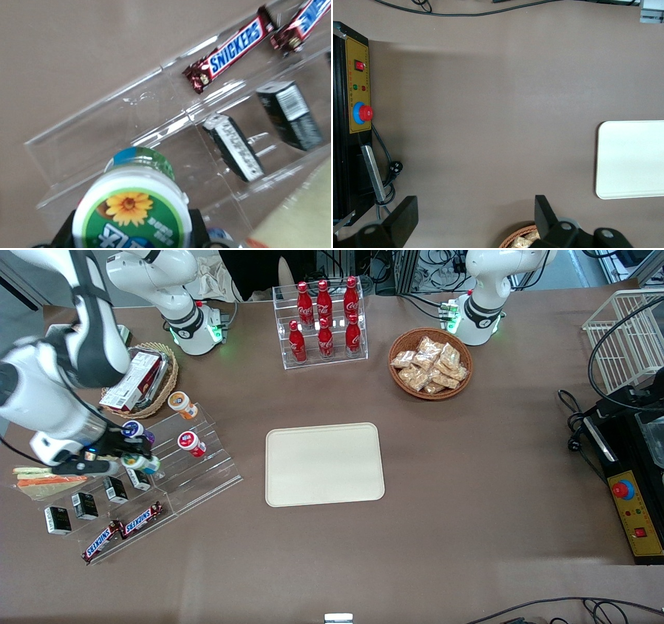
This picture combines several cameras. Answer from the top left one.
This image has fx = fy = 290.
How far is the green gum near column 133, row 230 from me, looking through this camera? (in inches)
5.0 inches
What's the z-distance of the spot at pixel column 179, row 128 from the camera? (in inches)
17.3 inches
ok so the spot at pixel column 78, row 180 and the spot at pixel column 65, row 229, which one is further away from the camera in this shot
the spot at pixel column 78, row 180
Measure the spot at pixel column 65, row 229 to the green gum near column 133, row 230, straight line. (in inches)
1.2 inches
What's the z-distance of the spot at pixel column 1, row 178 from the camera? (in inches)
17.5 inches
How much is the distance from the spot at pixel column 204, row 50 to the spot at pixel column 179, row 128? (in inches)
4.9 inches
